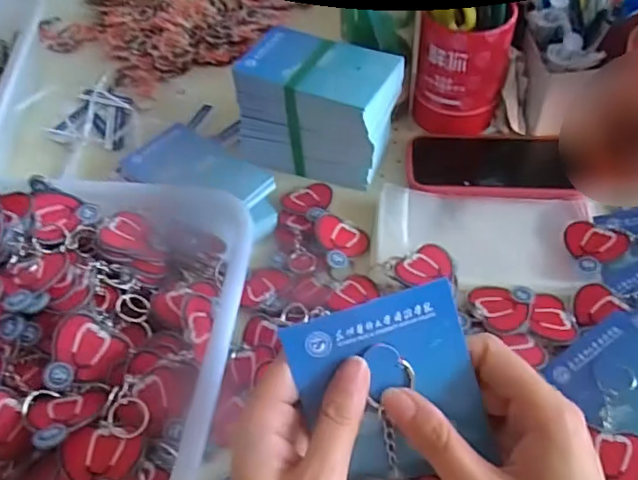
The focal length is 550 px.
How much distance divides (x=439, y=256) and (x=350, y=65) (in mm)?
189

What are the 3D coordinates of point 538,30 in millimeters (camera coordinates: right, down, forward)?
(215, -205, 538)

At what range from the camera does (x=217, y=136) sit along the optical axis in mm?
589

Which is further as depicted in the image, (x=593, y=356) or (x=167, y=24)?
(x=167, y=24)

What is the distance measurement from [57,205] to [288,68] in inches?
9.07

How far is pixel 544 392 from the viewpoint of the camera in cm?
22.8

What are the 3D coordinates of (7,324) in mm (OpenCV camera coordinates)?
(-217, 59, 384)

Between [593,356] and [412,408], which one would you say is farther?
[593,356]

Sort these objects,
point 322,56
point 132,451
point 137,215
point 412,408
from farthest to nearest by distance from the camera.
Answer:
point 322,56
point 137,215
point 132,451
point 412,408

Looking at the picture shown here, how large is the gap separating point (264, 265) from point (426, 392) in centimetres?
26.2

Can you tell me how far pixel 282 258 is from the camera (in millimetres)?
489

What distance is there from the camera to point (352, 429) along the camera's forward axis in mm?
236

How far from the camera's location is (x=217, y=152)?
56.2 cm

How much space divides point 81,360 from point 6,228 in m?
0.116

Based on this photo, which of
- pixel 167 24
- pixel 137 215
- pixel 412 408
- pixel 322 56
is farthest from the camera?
pixel 167 24

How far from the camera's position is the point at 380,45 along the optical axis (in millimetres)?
537

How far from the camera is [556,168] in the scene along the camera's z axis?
1.914 feet

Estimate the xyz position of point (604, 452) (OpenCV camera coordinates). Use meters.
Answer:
(0.192, 0.143, 0.371)

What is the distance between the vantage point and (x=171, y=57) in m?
0.694

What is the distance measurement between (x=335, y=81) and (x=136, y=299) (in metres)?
0.248

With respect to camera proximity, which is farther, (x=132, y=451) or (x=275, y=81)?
(x=275, y=81)

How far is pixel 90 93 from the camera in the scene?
2.167ft

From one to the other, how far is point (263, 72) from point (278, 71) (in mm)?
14
